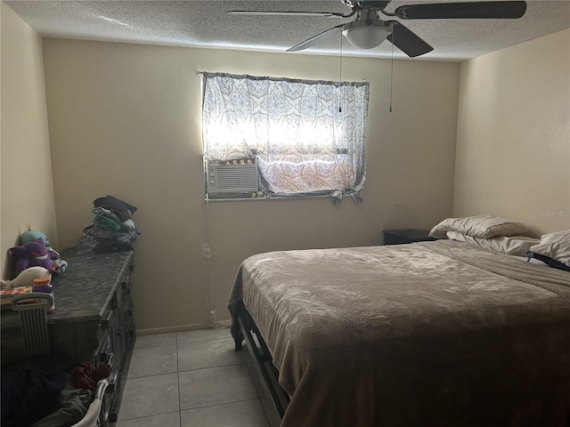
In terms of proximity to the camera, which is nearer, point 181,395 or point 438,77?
point 181,395

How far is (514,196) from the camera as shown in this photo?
3471mm

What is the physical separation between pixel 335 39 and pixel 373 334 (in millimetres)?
2359

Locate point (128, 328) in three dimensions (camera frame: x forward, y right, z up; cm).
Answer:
(307, -118, -87)

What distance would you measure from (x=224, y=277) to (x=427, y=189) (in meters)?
2.24

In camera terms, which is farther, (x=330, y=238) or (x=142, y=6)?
(x=330, y=238)

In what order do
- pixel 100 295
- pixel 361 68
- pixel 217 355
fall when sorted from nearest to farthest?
1. pixel 100 295
2. pixel 217 355
3. pixel 361 68

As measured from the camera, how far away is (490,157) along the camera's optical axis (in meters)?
3.74

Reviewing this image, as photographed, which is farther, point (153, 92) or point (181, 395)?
point (153, 92)

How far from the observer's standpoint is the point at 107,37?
3.12 meters

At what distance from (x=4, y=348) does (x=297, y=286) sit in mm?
1414

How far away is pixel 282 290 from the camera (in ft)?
7.57

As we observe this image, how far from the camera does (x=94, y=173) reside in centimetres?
334

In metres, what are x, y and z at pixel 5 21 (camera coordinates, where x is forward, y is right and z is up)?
(2.38, -1.63, 1.12)

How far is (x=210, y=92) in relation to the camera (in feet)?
11.4

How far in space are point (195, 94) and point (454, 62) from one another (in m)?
2.58

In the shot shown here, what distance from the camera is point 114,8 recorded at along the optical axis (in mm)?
2490

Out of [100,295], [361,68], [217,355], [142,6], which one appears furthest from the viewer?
[361,68]

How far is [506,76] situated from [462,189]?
1.13m

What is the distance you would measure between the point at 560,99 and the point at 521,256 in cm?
121

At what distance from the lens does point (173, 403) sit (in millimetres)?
2559

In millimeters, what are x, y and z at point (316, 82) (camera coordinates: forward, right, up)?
(3691, 287, 1194)

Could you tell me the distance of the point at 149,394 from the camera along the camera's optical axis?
2.65 m
